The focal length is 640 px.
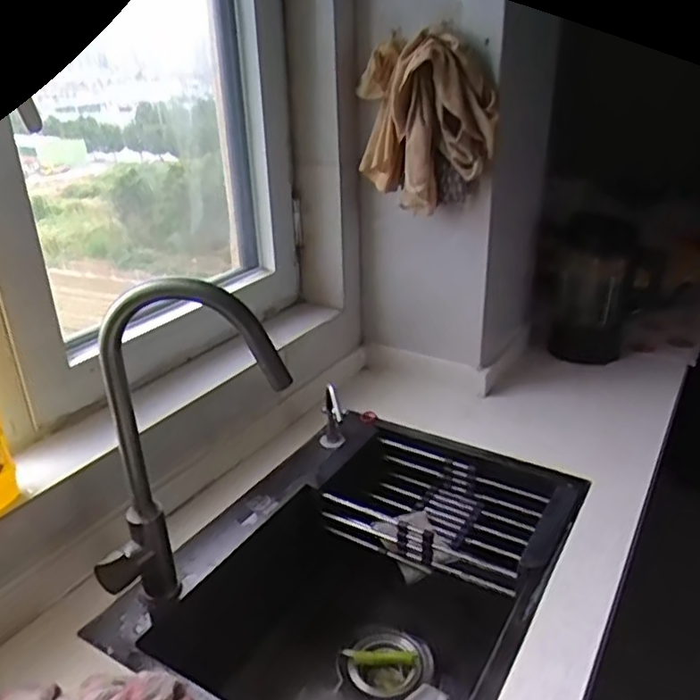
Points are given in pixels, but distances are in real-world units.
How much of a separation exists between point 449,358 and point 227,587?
2.174 feet

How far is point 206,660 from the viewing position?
1303 mm

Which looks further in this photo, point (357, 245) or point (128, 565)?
point (357, 245)

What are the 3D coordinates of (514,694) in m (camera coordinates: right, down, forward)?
(0.179, 0.374, 0.694)

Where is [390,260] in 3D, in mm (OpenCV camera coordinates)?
(78, -172, 1228)

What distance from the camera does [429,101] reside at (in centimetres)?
99.5

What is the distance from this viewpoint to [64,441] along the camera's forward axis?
0.90m

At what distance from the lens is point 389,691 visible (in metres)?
0.99

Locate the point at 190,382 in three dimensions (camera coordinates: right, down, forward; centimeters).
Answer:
(-28.2, 5.8, 113.2)

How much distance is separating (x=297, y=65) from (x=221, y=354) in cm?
52.8

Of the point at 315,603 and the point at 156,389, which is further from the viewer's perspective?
the point at 315,603

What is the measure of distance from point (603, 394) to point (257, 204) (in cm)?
81.4

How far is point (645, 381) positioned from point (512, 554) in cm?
56.5

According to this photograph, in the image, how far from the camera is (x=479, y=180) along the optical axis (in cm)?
106.4

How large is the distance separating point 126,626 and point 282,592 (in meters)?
0.60

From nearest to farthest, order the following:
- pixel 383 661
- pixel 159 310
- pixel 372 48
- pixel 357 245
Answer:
pixel 159 310, pixel 383 661, pixel 372 48, pixel 357 245

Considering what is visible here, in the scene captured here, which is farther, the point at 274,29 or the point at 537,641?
the point at 274,29

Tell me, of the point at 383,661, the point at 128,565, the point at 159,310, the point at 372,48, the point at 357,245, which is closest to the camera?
the point at 159,310

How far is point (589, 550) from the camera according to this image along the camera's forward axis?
2.959 ft

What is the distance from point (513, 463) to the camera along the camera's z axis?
1.08m

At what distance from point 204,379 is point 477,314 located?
1.716ft

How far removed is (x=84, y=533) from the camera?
2.931ft

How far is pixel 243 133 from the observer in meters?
1.18
